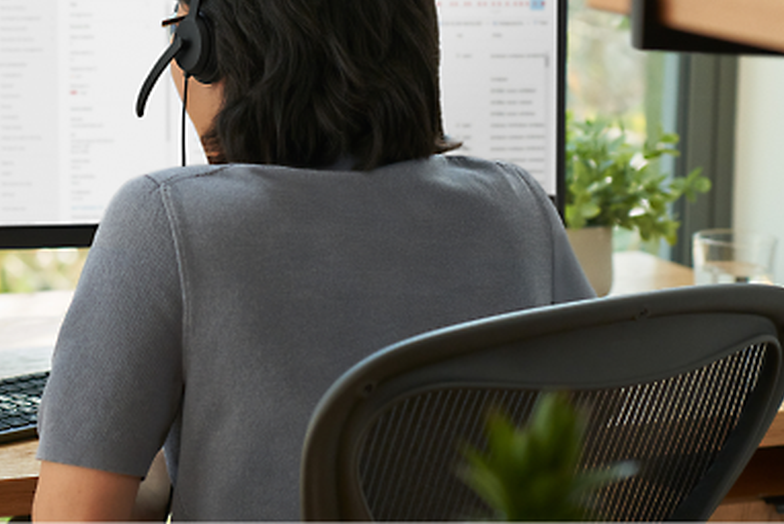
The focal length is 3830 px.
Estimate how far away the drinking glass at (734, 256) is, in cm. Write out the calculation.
Opposite edges: (692, 256), (774, 256)
True span ≈ 9.1 cm
Apparent span = 774 − 692 = 82 px
Depth = focal length × true span ÷ apparent span = 3830 × 9.1 ÷ 82 = 425.0 cm
